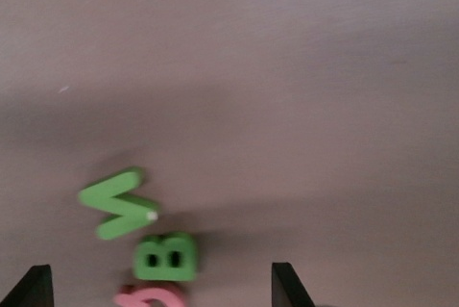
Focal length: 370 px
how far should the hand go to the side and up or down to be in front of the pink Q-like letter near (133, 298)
17 millimetres to the left, 32 millimetres down
